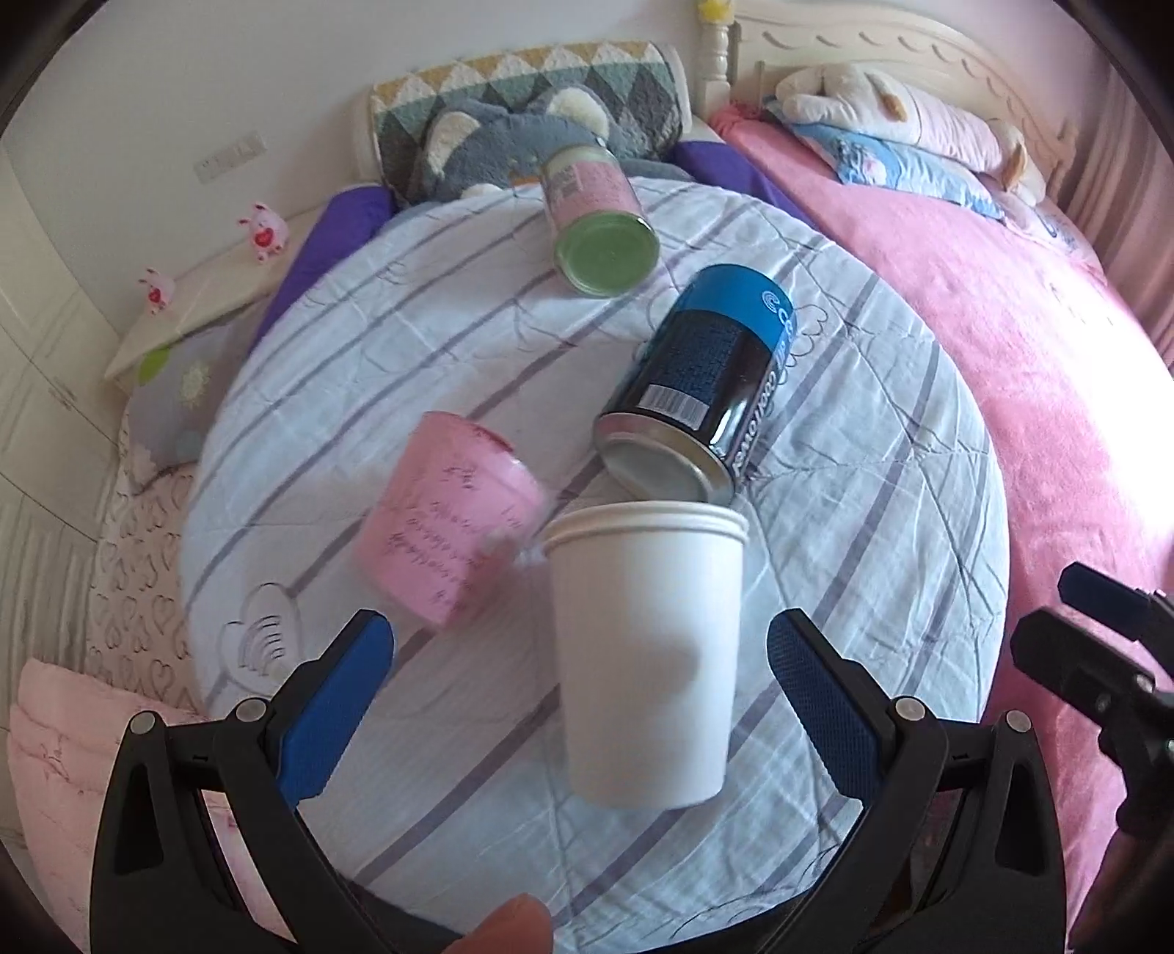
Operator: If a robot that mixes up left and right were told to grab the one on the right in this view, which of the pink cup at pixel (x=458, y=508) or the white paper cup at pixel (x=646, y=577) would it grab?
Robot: The pink cup.
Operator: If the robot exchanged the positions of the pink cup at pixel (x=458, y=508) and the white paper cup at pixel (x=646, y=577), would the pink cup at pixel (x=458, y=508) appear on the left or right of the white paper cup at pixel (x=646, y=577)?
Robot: Right.
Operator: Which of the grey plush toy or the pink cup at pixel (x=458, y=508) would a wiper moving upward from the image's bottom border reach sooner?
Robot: The pink cup.
